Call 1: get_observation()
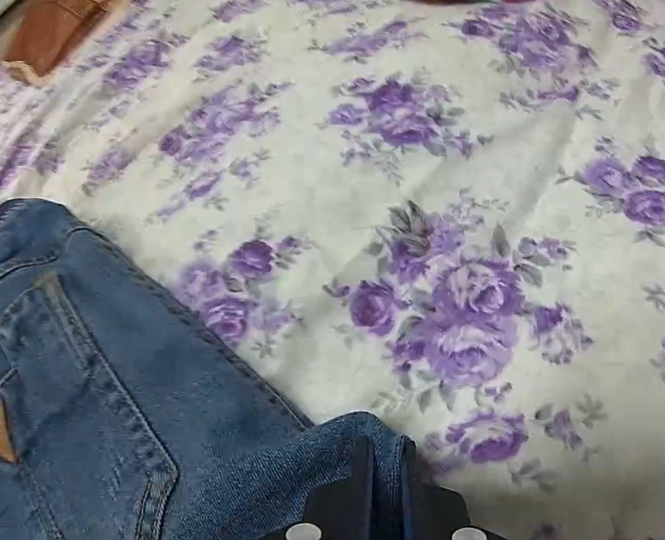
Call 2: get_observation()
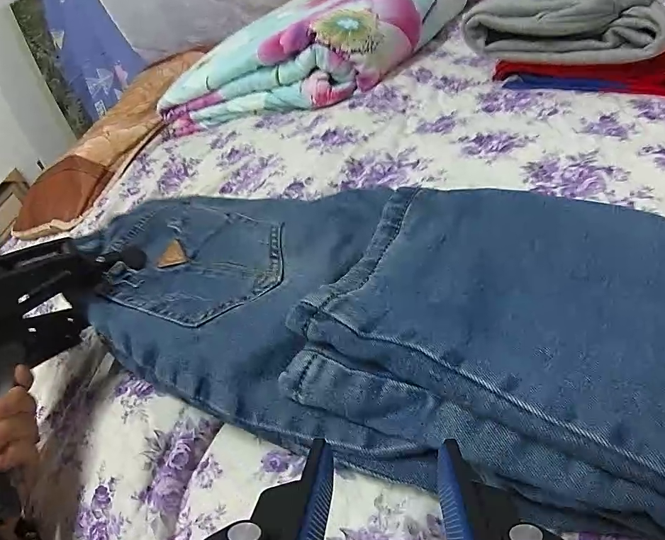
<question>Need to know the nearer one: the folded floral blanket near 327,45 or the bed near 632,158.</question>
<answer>The bed.</answer>
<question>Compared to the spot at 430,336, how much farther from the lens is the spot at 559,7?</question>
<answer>~175 mm.</answer>
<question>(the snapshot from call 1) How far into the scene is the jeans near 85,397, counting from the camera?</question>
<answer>~127 mm.</answer>
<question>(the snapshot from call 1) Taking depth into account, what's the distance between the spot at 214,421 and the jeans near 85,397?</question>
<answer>~50 mm.</answer>
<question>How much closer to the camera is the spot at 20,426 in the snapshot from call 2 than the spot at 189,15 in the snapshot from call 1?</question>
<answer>123 mm.</answer>
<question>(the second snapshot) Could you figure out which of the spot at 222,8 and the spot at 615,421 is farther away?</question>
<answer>The spot at 222,8.</answer>
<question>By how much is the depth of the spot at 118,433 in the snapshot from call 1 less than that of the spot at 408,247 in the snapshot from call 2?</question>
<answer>107 mm.</answer>
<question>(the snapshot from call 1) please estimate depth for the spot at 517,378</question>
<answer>~118 mm.</answer>
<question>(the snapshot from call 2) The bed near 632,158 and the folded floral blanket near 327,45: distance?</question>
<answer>~364 mm.</answer>
